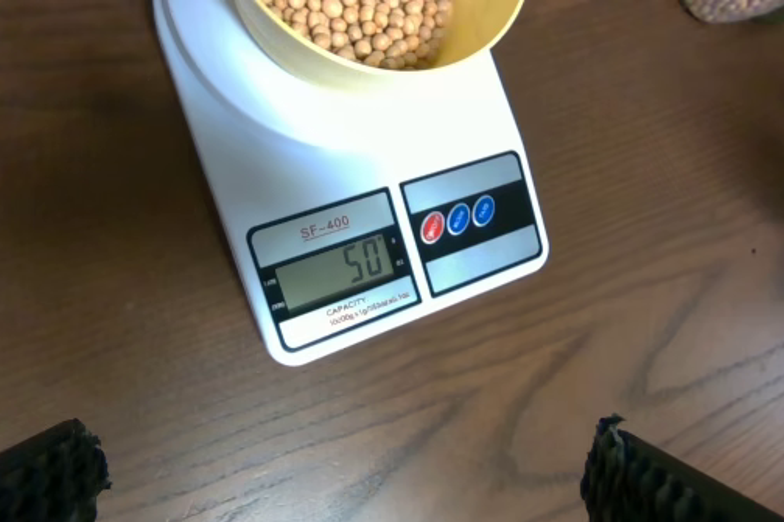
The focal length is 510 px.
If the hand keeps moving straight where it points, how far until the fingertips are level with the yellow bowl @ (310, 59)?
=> 0.115 metres
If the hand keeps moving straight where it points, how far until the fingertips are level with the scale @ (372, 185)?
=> 0.150 metres
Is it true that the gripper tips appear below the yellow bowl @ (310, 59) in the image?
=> yes
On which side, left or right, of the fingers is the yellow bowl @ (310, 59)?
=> left
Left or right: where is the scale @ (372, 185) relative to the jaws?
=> right
